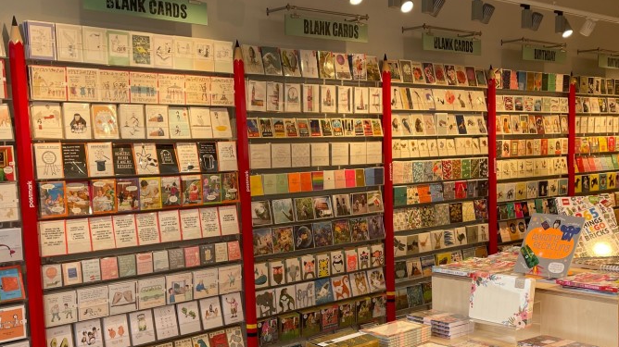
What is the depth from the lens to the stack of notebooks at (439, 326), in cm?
327.5
